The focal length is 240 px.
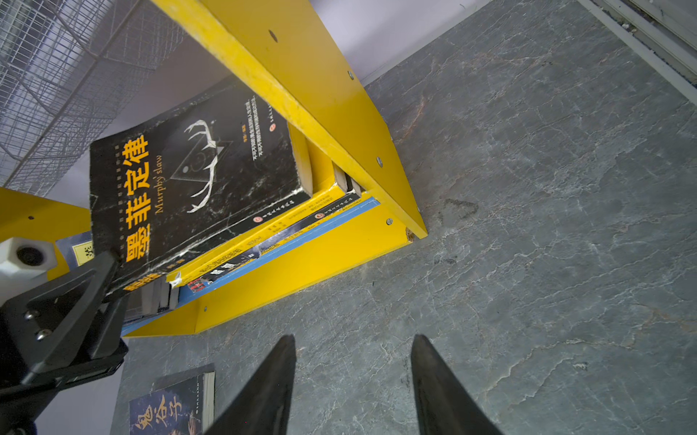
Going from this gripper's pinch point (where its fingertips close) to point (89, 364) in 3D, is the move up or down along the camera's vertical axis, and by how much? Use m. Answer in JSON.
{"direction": "down", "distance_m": 0.069}

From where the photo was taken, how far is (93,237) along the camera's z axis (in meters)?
0.219

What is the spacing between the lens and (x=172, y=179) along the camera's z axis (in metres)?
0.212

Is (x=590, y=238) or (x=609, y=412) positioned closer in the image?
(x=609, y=412)

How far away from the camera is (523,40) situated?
347 mm

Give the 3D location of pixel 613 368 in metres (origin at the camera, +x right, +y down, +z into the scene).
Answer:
(0.227, 0.129, 0.212)

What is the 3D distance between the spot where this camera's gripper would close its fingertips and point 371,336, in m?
0.257

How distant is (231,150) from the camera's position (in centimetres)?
19.7

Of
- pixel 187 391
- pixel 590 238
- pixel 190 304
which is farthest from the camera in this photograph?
pixel 190 304

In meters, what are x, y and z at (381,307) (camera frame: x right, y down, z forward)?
(0.040, 0.124, 0.332)

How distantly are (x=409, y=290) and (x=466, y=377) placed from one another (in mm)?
102

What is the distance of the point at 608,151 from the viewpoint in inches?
10.22

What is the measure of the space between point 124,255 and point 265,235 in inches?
4.82

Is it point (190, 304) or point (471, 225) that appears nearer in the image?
point (471, 225)

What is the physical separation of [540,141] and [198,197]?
371 mm

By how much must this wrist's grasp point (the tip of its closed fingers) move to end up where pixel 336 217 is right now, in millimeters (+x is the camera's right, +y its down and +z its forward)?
(-13, -44, 136)

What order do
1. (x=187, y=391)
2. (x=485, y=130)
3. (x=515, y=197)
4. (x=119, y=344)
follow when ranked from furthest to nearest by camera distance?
(x=187, y=391), (x=485, y=130), (x=515, y=197), (x=119, y=344)

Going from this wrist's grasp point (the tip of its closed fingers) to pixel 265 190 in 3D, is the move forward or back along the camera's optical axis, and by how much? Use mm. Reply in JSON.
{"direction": "forward", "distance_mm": 80}

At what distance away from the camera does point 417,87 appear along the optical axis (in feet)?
1.364

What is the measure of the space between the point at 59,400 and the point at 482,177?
0.971m

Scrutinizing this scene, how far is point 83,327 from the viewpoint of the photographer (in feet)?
0.625

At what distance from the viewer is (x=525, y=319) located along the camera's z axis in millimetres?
252

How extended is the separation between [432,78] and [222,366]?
600 millimetres

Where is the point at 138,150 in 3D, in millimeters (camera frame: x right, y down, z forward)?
(-202, -52, 232)

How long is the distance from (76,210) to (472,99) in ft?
2.196

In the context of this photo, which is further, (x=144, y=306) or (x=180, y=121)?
(x=144, y=306)

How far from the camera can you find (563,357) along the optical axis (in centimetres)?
23.0
